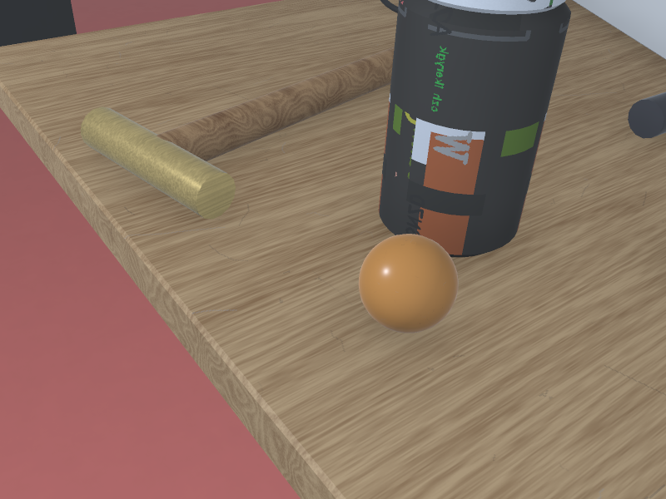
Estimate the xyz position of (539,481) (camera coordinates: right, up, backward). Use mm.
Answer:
(73, -82, -240)

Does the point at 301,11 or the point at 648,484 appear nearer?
the point at 648,484

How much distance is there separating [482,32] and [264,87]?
10.43 inches

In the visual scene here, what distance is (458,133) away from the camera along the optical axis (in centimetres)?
30.0

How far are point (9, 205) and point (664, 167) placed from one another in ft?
6.39

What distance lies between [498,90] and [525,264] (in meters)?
0.10

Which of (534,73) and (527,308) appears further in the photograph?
(527,308)

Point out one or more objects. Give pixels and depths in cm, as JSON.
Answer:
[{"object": "hammer", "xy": [224, 133], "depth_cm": 40.5}]

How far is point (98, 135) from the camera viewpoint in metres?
0.40

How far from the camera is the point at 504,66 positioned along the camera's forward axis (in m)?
0.28

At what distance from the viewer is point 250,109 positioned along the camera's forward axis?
0.42 m

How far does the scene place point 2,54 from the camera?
542 millimetres

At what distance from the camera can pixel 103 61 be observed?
54.0 cm

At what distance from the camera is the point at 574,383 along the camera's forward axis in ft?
0.91

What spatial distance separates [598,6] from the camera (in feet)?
2.24

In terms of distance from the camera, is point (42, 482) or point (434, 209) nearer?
point (434, 209)

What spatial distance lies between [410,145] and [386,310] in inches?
3.32

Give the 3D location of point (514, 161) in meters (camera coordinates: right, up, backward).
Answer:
(0.083, 0.040, -0.312)
